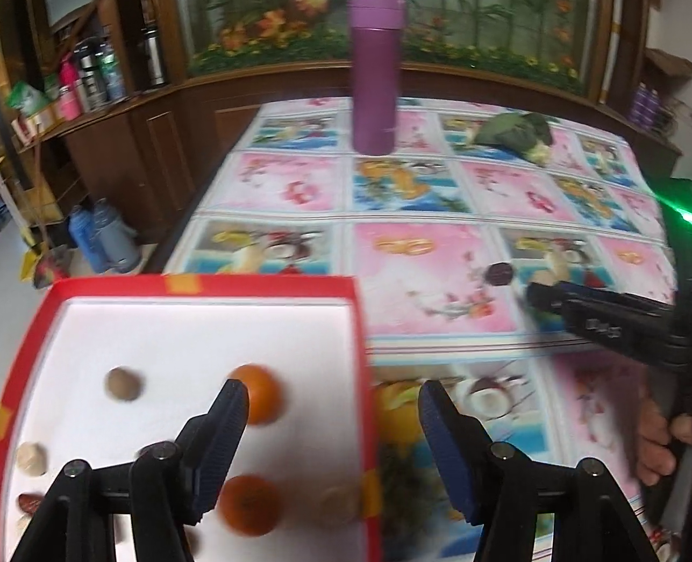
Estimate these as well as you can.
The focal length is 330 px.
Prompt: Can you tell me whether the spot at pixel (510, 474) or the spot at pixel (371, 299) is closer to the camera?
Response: The spot at pixel (510, 474)

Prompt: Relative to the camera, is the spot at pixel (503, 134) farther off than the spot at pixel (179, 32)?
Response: No

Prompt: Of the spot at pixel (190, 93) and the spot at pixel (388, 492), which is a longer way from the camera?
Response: The spot at pixel (190, 93)

